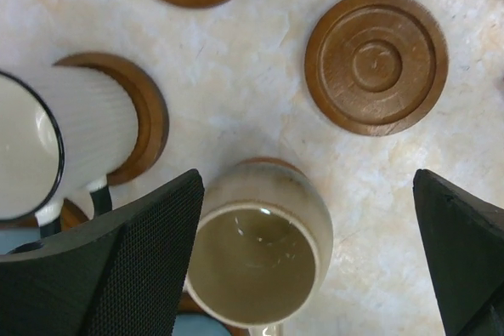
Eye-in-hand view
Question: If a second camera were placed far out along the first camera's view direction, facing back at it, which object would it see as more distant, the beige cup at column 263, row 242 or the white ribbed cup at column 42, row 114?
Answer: The white ribbed cup.

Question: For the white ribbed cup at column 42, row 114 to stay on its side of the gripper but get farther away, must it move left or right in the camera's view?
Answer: Left.

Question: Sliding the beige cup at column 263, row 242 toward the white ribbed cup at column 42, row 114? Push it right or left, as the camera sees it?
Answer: Left.

